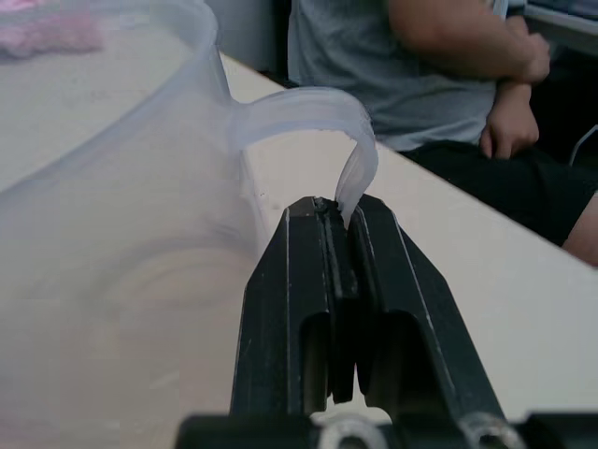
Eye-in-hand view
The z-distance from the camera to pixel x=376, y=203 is 2.9 inches.
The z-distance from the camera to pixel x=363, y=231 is 2.6 inches.
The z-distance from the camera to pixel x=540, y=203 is 19.0 inches.
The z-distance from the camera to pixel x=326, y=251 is 2.6 inches.
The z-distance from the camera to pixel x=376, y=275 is 2.4 inches.
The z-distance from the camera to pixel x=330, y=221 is 2.9 inches.
